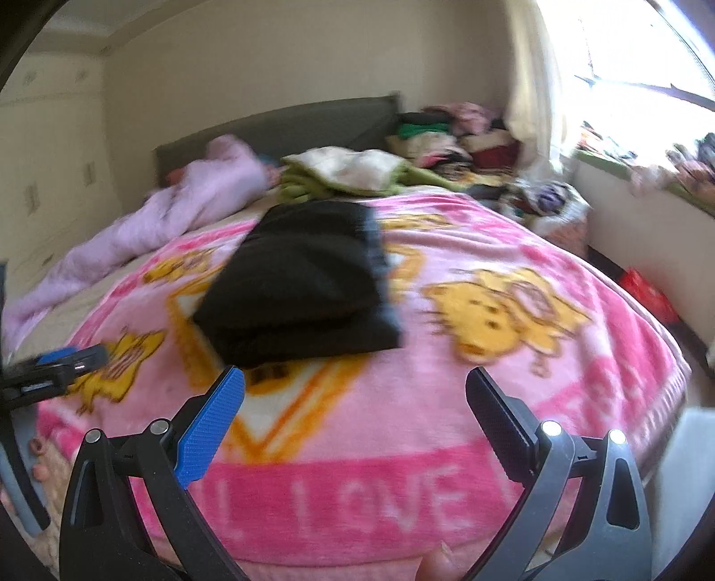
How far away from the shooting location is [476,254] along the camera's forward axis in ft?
1.40

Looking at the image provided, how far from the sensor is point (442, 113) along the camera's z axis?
151.0 centimetres

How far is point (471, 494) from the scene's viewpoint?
0.14 m

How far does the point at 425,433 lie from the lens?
0.610ft

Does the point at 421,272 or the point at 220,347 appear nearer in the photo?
the point at 220,347

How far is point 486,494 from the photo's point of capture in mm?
135

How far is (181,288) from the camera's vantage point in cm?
46.2

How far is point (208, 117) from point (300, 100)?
2.795 ft

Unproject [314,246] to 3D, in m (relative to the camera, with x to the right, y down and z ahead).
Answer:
(-0.041, -0.046, 0.266)

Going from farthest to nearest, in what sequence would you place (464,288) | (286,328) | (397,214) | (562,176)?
(562,176) > (397,214) > (464,288) > (286,328)

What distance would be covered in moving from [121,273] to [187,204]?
1.240 feet

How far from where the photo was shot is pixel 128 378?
24.8cm

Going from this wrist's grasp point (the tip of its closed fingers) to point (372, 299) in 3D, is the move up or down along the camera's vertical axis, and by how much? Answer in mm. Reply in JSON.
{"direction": "up", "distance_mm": 31}

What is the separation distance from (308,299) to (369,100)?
223.7 cm

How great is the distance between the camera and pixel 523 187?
1.36 metres

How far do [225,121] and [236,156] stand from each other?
49.41 inches

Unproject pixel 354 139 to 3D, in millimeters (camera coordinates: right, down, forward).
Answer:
(-15, -1194, 1889)

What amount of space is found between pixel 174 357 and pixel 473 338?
0.35 metres

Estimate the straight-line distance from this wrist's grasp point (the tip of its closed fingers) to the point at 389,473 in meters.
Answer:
0.10

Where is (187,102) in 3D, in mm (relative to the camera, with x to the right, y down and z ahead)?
(-1554, -1750, 1690)

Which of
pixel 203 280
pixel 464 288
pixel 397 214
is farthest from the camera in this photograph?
pixel 397 214

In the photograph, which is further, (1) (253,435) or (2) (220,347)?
(2) (220,347)

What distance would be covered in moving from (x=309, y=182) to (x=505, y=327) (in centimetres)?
93.9

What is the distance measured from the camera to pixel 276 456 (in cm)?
18.1

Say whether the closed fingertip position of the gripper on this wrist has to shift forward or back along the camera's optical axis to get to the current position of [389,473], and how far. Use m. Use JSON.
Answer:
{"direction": "forward", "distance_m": 0.035}

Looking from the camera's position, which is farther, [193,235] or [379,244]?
[193,235]

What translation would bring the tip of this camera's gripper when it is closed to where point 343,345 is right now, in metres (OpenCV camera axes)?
(-0.013, 0.014, 0.132)
